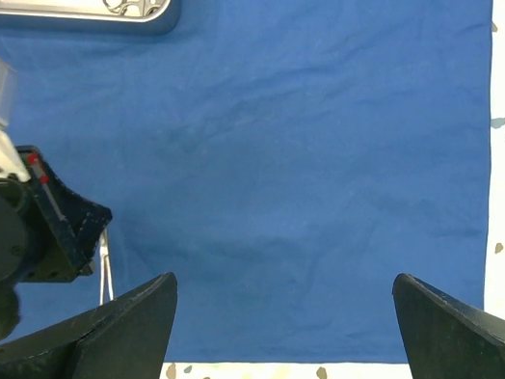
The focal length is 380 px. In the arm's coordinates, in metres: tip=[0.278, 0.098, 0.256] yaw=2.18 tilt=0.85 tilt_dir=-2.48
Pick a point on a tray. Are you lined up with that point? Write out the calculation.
Tray: at (140, 16)
Where the gripper would land if lowered straight down: (301, 249)
Gap right in the image ≈ -0.152 m
Gap up in the image ≈ 0.222 m
Image right, in the arm's axes = (cos(yaw), sin(yaw)) = (cos(2.18), sin(2.18)) = (-0.572, 0.820)
Image up, in the arm's axes = (-sin(yaw), cos(yaw)) = (-0.820, -0.572)
Move = gap right × image right + gap up × image up = -0.152 × (-0.572, 0.820) + 0.222 × (-0.820, -0.572) = (-0.095, -0.252) m
New position = tip + move = (0.278, 0.098) + (-0.095, -0.252) = (0.183, -0.154) m
Length of the move = √((-0.095)² + (-0.252)²) = 0.269 m
Lined up (within 0.02 m)? 0.269 ≥ 0.02, so no
